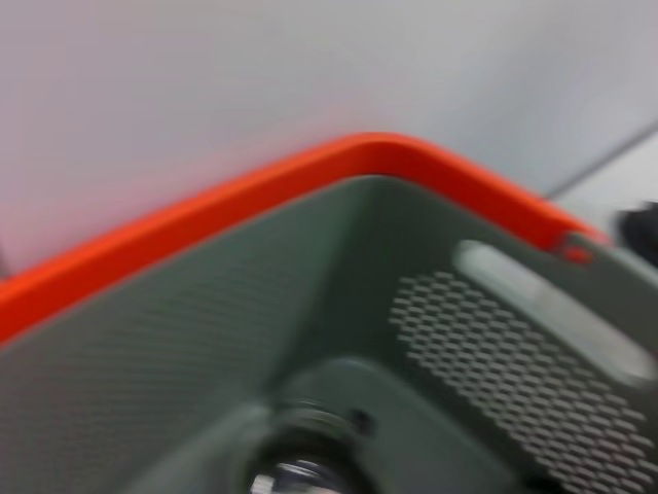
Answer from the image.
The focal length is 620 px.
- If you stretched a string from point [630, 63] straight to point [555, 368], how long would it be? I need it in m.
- Straight line: 0.369 meters.
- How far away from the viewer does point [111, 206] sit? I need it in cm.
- Roughly 27.5 centimeters from the viewpoint.
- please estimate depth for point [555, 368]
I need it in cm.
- Approximately 35.1 centimeters.
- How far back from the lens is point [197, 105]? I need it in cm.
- It's about 27.5 centimeters away.
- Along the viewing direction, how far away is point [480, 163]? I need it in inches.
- I'd say 19.5 inches.
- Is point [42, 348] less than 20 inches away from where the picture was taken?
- yep
